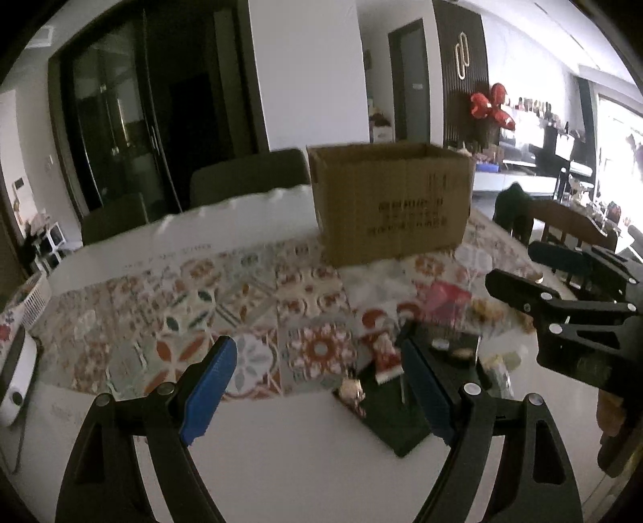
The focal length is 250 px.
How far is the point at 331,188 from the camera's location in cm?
28.3

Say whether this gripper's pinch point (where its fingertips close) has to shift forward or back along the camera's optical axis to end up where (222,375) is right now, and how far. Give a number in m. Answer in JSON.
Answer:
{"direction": "back", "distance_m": 0.035}

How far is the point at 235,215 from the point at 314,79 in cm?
104.4

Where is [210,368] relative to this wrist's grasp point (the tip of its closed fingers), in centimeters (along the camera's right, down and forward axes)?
(-4.3, 0.3, -4.3)

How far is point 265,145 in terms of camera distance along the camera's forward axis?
123.9cm

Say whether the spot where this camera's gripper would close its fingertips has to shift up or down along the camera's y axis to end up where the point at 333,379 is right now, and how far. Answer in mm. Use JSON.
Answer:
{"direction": "down", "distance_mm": 69}

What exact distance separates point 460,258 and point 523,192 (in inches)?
11.90

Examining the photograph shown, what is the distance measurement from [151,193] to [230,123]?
71.6 cm

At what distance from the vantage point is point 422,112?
2332 mm

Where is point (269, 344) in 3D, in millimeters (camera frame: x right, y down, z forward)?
(-56, 80, 269)

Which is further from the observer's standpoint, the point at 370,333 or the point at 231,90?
the point at 231,90

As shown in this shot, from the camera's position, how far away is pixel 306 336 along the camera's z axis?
0.274 meters

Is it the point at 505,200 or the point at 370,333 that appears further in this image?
the point at 505,200

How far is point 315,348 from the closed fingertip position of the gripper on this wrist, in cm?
13.8

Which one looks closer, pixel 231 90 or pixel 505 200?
pixel 505 200

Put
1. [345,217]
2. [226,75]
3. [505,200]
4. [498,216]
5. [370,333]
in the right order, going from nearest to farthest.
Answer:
1. [370,333]
2. [345,217]
3. [505,200]
4. [498,216]
5. [226,75]

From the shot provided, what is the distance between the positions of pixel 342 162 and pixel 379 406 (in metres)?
0.370

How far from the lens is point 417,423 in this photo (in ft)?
0.562

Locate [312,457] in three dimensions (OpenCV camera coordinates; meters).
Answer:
(-0.005, 0.155, 0.167)

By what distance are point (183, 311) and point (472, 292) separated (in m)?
0.412

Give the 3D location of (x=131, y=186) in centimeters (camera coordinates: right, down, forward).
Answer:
(-131.7, -61.3, 128.6)

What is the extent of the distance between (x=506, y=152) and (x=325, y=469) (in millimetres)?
3307

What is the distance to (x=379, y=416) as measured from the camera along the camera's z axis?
0.183 m

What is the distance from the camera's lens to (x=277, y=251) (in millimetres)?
420

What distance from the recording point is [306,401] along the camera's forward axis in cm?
21.2

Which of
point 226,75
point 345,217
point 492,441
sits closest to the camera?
point 492,441

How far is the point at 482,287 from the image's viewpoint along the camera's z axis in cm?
29.7
